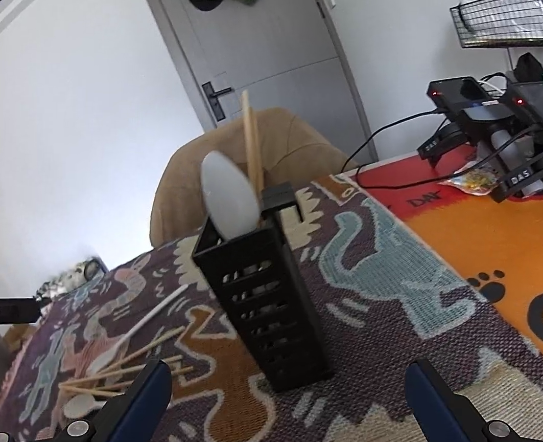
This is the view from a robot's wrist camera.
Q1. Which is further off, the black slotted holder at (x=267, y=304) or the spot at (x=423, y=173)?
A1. The spot at (x=423, y=173).

